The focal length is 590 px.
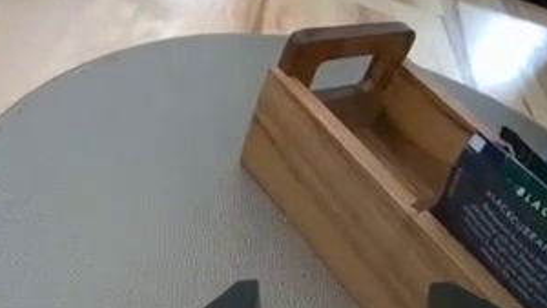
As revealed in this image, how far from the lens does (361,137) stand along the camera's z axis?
0.29 metres

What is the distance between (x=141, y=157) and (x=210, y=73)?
0.259ft

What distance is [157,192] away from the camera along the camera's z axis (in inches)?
9.25

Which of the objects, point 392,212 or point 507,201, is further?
point 392,212

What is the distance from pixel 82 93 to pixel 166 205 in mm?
74

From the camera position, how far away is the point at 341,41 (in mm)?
247

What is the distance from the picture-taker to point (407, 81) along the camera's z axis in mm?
272

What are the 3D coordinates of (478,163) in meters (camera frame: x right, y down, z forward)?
(0.062, 0.003, 0.176)

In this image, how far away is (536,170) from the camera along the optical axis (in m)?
0.17

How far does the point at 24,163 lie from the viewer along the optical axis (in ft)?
0.75

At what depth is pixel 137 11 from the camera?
340 millimetres

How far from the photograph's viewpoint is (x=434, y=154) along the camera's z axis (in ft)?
0.87

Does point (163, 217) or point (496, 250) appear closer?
point (496, 250)

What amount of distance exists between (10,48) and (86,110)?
0.05 m

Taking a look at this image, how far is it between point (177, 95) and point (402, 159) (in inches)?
4.36

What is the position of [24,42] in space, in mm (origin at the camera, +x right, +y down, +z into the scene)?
(-117, -52, 288)

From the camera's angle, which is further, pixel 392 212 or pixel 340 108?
pixel 340 108
